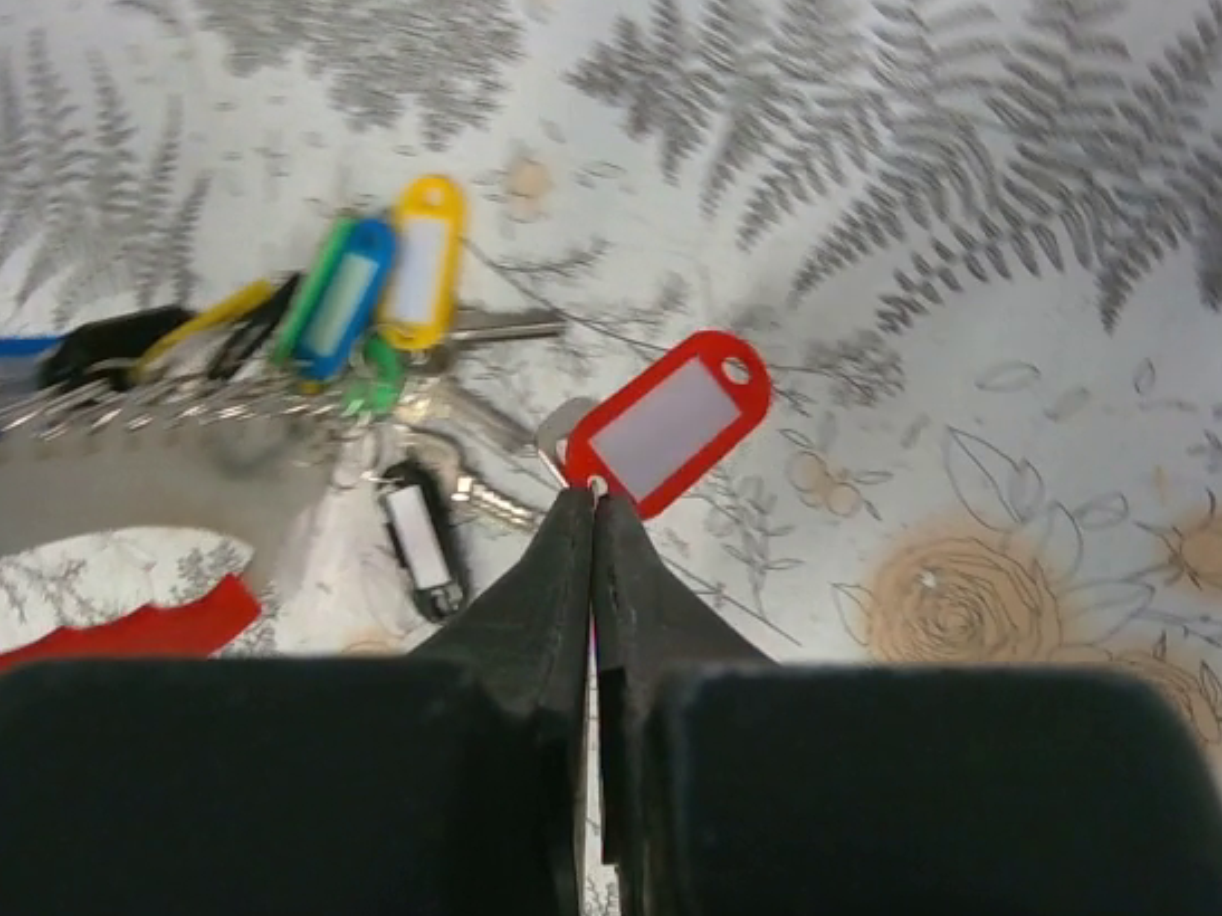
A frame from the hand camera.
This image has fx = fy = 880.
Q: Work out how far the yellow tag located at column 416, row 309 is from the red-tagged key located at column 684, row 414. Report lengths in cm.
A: As the crow flies, the yellow tag located at column 416, row 309 to the red-tagged key located at column 684, row 414 is 11.1 cm.
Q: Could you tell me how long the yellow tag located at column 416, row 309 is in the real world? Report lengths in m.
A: Physically, the yellow tag located at column 416, row 309 is about 0.048 m in length.
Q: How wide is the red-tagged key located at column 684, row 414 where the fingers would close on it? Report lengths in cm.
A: For the red-tagged key located at column 684, row 414, the width is 2.1 cm.
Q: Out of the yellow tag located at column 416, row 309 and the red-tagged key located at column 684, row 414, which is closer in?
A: Between the yellow tag located at column 416, row 309 and the red-tagged key located at column 684, row 414, the one more in the foreground is the red-tagged key.
